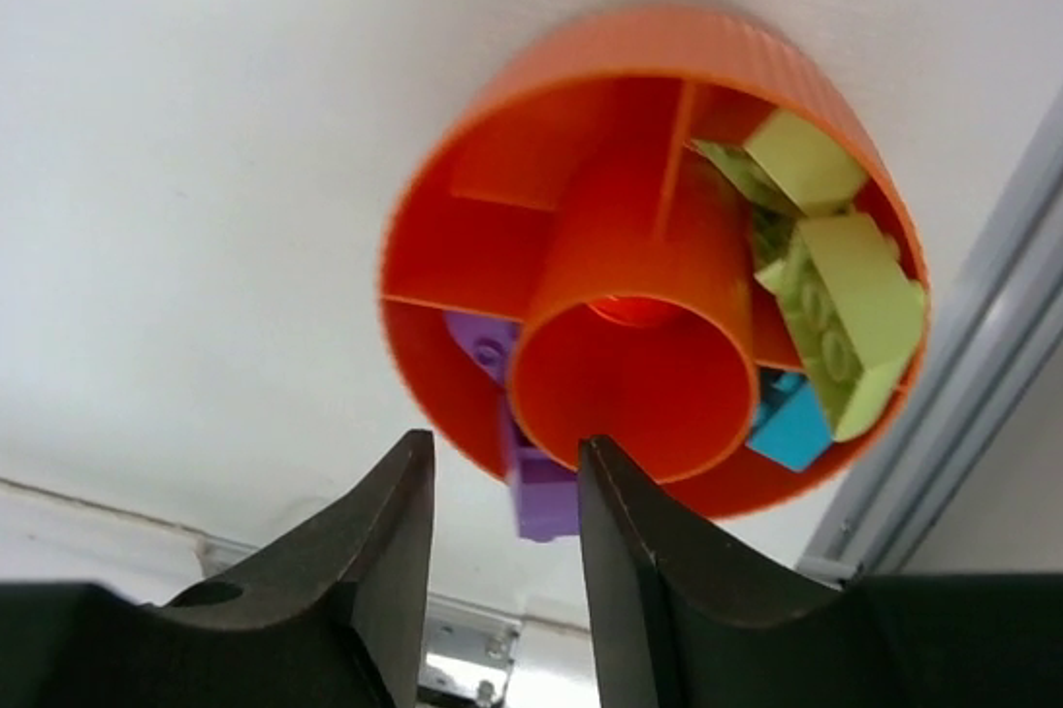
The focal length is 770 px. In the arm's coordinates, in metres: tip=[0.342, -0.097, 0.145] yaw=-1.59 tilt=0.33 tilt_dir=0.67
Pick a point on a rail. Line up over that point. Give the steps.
Rail: at (1029, 249)
Spot straight below the gripper: (551, 299)
Offset right in the image ≈ 0.166 m
Offset up in the image ≈ -0.035 m (measured in the arm's xy plane; from this camera angle, the point appears above the landing spot)
Image right, in the arm's axes = (cos(yaw), sin(yaw)) = (cos(-1.59), sin(-1.59)) = (-0.019, -1.000)
Image up, in the arm's axes = (-sin(yaw), cos(yaw)) = (1.000, -0.019)
Move = offset right * image right + offset up * image up = 0.166 * (-0.019, -1.000) + (-0.035) * (1.000, -0.019) = (-0.038, -0.165) m
New position = tip + move = (0.342, -0.097) + (-0.038, -0.165) = (0.304, -0.262) m
Distance to move = sqrt((-0.038)^2 + (-0.165)^2) = 0.169 m
Lined up to begin with (within 0.02 m)? 0.169 >= 0.02, so no
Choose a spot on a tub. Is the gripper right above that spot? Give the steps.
Tub: at (699, 39)
Spot straight below the gripper: (551, 299)
Offset right in the image ≈ 0.029 m
Offset up in the image ≈ 0.056 m
Image right, in the arm's axes = (cos(yaw), sin(yaw)) = (cos(-1.59), sin(-1.59)) = (-0.019, -1.000)
Image up, in the arm's axes = (-sin(yaw), cos(yaw)) = (1.000, -0.019)
Move = offset right * image right + offset up * image up = 0.029 * (-0.019, -1.000) + 0.056 * (1.000, -0.019) = (0.055, -0.030) m
New position = tip + move = (0.342, -0.097) + (0.055, -0.030) = (0.397, -0.127) m
Distance to move = sqrt(0.055^2 + (-0.030)^2) = 0.063 m
Lined up (within 0.02 m)? 0.063 >= 0.02, so no
